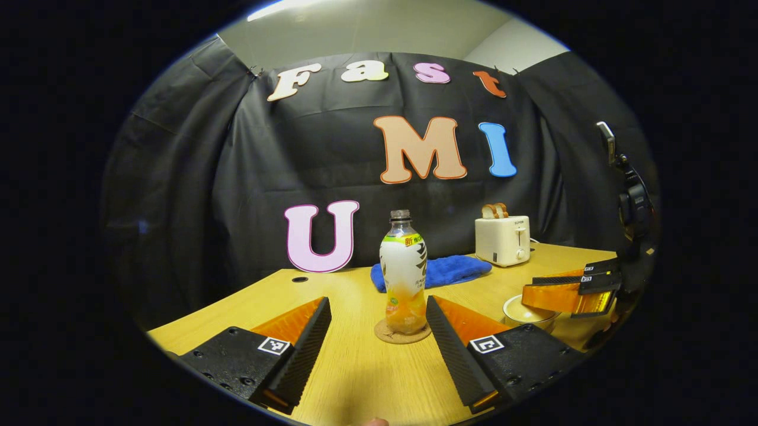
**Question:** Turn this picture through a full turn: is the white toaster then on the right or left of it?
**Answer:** right

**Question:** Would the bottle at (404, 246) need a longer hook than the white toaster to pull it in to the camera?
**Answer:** no

